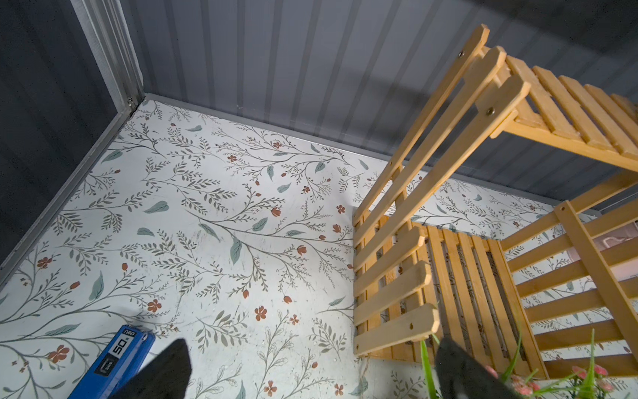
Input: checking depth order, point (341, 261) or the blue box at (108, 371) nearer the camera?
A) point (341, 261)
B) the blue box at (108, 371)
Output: B
